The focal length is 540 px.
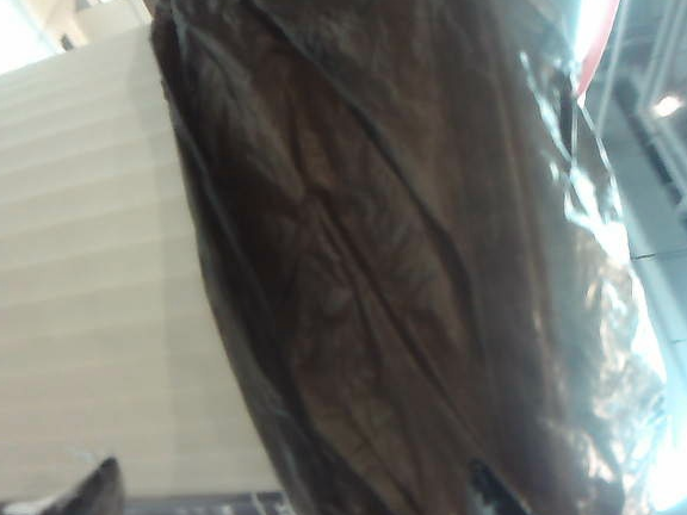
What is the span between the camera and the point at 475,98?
111mm

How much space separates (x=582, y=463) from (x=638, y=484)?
0.064ft

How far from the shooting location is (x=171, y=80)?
0.123 metres

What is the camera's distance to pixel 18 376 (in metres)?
0.142

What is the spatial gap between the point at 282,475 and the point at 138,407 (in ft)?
0.142

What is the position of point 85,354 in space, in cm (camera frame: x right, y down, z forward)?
(-6.6, 2.5, 13.8)

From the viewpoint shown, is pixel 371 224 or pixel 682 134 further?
pixel 682 134

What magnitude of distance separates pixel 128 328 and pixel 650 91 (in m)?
5.301

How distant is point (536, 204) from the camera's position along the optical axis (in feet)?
0.360

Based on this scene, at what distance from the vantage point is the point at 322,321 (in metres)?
0.112

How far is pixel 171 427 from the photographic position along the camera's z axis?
5.22 inches

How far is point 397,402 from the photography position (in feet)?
0.362

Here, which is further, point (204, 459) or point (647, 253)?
point (647, 253)

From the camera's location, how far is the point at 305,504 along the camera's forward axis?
0.377 feet

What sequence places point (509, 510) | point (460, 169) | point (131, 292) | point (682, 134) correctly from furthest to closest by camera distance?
1. point (682, 134)
2. point (131, 292)
3. point (460, 169)
4. point (509, 510)

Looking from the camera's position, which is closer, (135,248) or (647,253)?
(135,248)

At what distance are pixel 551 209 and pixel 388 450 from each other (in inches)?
2.34

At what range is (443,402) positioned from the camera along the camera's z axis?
0.109 m

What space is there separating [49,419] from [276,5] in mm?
117

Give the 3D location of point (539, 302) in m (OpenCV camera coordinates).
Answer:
(0.040, 0.009, 0.110)

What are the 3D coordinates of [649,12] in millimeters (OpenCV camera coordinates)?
(2327, -1865, 4154)

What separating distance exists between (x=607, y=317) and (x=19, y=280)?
14.5 cm

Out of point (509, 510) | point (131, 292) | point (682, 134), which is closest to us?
point (509, 510)
